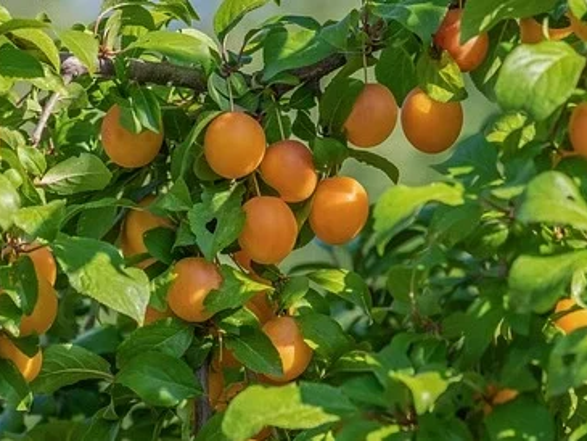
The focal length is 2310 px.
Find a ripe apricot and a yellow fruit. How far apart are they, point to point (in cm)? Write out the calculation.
Ripe apricot: at (338, 210), depth ≈ 114.4 cm
Yellow fruit: at (267, 230), depth ≈ 111.4 cm
Offset in the image plane ≈ 3.7 cm
Depth offset = 114.4 - 111.4 = 3.0 cm
Total distance = √(offset in the image plane² + depth offset²) = √(3.7² + 3.0²) = 4.8 cm
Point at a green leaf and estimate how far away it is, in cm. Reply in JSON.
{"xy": [558, 205], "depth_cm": 91.6}
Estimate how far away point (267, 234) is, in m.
1.114
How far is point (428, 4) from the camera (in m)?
1.095
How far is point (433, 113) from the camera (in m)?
1.151
